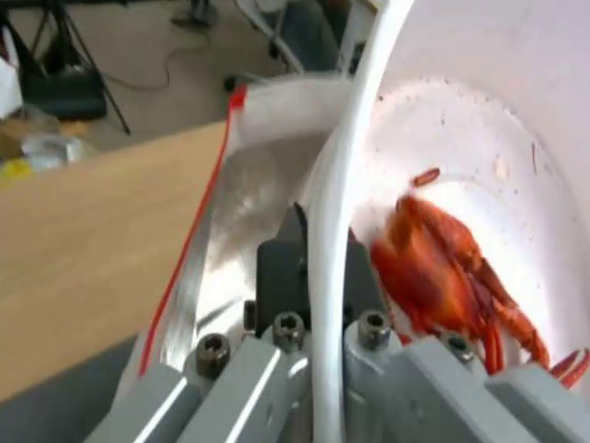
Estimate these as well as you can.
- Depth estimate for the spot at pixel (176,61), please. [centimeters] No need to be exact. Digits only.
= 231
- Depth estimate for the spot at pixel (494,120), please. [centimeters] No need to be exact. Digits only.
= 23
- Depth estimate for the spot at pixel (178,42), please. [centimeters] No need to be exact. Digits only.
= 245
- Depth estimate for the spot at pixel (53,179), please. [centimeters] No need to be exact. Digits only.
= 51
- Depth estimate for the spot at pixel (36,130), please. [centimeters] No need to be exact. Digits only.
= 144
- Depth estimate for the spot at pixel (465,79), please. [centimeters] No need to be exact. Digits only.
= 22
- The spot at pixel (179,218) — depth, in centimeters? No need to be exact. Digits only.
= 53
